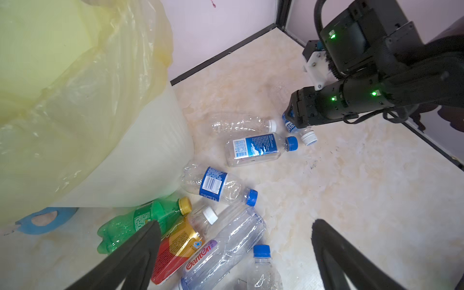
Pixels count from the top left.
**Question:** Suppose a check flags an error unless the bottle located at x=163, y=210 sits left of the gripper from the camera's view. Would the check pass? Format: JSON
**Answer:** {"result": "yes"}

**Question:** Viewing the camera frame correctly, on which side of the gripper is the bottle located at x=163, y=210, left or right? Format: JSON
**Answer:** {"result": "left"}

